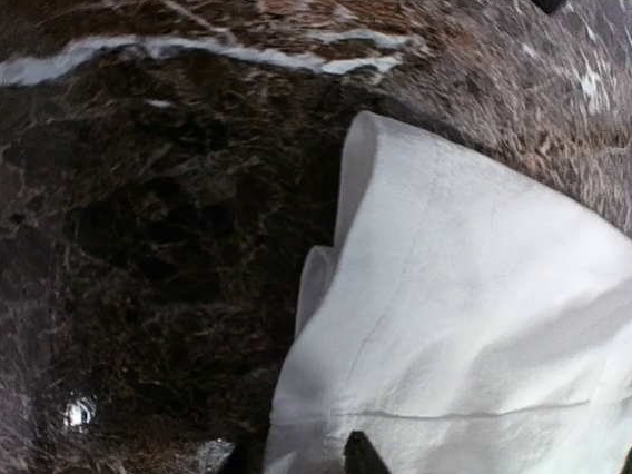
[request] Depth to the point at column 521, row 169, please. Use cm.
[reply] 13.1 cm
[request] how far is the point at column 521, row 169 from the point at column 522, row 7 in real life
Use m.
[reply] 0.073 m
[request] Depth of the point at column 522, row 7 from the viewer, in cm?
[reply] 12.8 cm
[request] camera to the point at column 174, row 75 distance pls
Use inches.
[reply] 3.3 in
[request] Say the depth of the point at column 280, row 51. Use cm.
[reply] 9.3 cm
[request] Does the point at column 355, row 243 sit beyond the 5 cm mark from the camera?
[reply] yes
